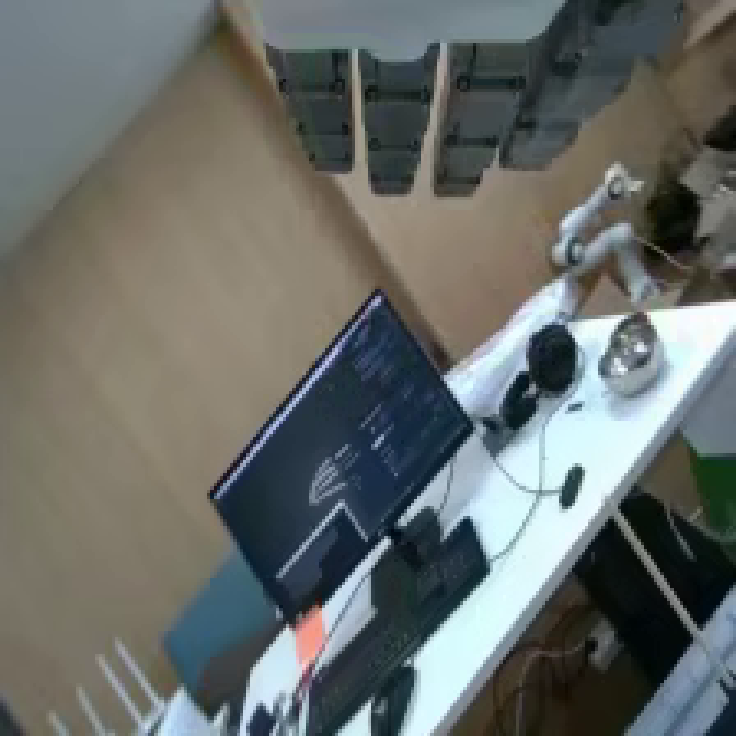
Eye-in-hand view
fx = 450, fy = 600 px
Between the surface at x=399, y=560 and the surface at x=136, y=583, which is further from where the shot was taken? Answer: the surface at x=136, y=583
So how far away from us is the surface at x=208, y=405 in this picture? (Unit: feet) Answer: 8.6 feet
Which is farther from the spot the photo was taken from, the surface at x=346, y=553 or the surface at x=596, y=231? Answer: the surface at x=596, y=231
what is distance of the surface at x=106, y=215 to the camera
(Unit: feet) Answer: 8.3 feet
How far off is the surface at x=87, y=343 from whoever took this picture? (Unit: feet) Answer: 8.3 feet
